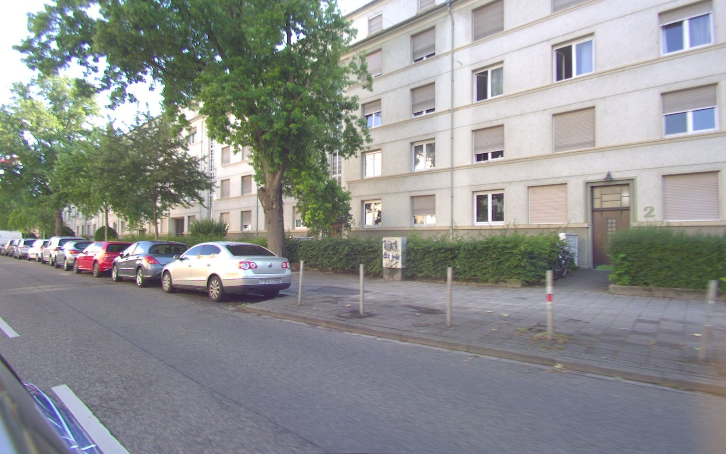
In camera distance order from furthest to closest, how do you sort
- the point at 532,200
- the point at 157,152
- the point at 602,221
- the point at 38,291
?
the point at 157,152 > the point at 532,200 > the point at 602,221 > the point at 38,291

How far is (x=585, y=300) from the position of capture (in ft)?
26.5

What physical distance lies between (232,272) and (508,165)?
13.9 meters

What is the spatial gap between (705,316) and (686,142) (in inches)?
409

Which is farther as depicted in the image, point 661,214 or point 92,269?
point 92,269

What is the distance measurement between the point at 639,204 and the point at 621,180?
1.10m

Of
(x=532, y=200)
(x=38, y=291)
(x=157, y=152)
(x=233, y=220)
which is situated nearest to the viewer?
(x=38, y=291)

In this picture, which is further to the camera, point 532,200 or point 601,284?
point 532,200

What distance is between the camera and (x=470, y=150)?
18.9 meters

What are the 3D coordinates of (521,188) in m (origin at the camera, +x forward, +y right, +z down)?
(17.22, 7.48, -1.66)

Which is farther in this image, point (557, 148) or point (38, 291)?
point (557, 148)

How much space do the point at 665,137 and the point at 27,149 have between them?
49588 millimetres

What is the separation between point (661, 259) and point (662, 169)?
7668 mm

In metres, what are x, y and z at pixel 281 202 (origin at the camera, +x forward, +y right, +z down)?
(15.79, -3.16, -0.96)

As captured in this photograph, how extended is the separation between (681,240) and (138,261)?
14631mm

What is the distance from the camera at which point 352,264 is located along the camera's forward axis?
46.3 feet

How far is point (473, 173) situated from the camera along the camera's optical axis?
61.5 feet

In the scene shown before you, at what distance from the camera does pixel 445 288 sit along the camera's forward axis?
10490 millimetres

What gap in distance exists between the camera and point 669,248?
825 centimetres

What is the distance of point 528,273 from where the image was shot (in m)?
10.1

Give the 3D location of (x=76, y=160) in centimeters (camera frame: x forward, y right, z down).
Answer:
(3111, -2318, -521)

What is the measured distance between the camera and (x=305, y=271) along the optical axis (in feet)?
25.6

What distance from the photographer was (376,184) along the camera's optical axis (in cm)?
2283
